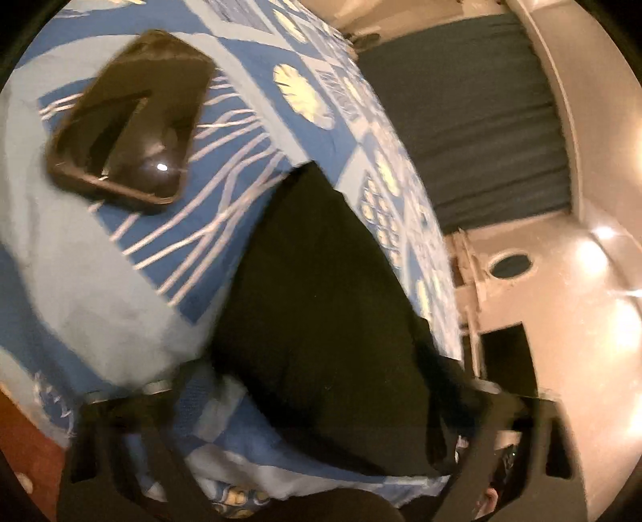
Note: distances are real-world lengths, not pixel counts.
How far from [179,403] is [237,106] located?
19.9 centimetres

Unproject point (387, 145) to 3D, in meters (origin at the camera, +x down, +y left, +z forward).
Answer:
(-0.420, -0.221, 0.743)

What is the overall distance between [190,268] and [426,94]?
3.08 meters

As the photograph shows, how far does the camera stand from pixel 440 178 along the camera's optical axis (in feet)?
8.92

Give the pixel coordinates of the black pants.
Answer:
[321,305]

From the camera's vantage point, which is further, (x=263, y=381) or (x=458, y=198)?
(x=458, y=198)

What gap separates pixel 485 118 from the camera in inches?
81.25

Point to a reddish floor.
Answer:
[24,438]

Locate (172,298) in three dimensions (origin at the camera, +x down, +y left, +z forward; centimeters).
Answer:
(1.2, 6.2, 9.0)

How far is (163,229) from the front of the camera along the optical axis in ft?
0.31

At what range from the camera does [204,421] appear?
8.5cm

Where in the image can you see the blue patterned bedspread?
[100, 289]

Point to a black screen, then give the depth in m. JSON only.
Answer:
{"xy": [510, 361], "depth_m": 1.579}

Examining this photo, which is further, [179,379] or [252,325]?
[252,325]

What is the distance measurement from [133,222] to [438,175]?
3258 mm

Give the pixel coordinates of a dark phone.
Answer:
(129, 117)

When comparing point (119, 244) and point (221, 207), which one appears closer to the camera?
point (119, 244)

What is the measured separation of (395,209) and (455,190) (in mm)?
2914

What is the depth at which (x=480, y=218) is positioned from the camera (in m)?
2.92

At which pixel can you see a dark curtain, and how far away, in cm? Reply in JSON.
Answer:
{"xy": [474, 121], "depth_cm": 213.1}

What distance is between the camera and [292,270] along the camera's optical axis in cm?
15.0

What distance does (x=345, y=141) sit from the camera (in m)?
0.36

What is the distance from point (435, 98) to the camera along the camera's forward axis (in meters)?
2.10
